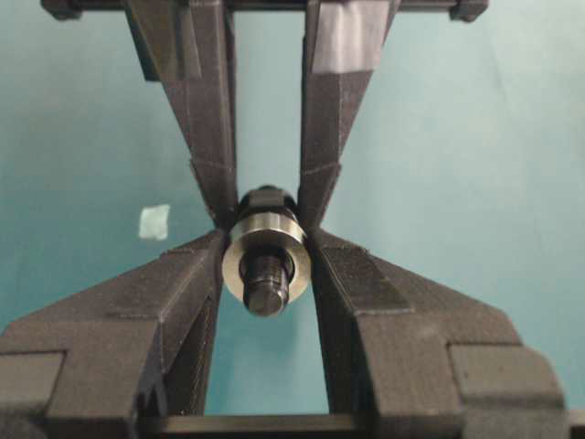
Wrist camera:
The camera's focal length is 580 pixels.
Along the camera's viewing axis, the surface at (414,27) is 33.7 centimetres out.
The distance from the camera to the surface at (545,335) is 26.1 centimetres.
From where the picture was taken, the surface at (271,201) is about 14.5 centimetres away.
